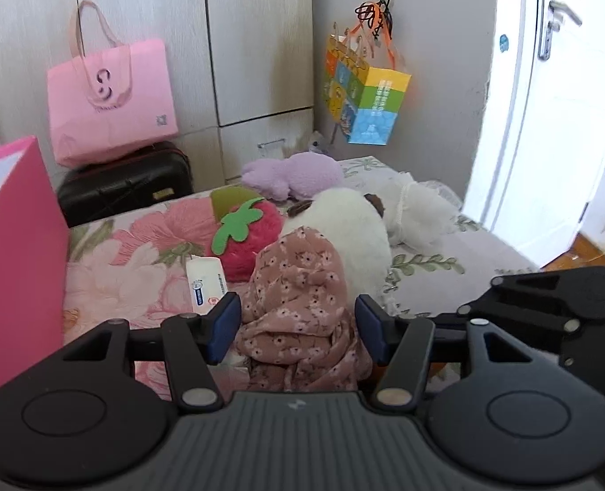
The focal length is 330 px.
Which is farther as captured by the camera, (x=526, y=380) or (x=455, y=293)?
(x=455, y=293)

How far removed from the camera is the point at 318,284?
135 millimetres

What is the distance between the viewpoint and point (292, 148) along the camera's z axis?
1.133 meters

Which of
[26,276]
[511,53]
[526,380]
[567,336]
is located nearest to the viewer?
[526,380]

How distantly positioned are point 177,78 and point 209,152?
259 mm

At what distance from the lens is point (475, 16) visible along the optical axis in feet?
1.454

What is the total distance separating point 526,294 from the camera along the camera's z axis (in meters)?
0.143

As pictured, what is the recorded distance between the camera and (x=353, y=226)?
17.9 centimetres

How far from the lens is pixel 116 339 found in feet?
0.265

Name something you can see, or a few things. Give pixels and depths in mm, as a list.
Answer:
- floral cloth [300, 305]: 129 mm

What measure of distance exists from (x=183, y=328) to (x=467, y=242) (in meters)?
0.263

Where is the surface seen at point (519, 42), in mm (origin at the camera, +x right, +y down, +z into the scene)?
(429, -384, 449)

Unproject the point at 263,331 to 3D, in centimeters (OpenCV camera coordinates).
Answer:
(-1.5, 3.3, 12.4)

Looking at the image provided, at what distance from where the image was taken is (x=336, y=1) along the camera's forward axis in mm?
784

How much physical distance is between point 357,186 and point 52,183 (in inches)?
33.84

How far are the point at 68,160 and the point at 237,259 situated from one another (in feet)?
2.182

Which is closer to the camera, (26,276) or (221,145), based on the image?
(26,276)

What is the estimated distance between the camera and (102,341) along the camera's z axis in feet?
0.270
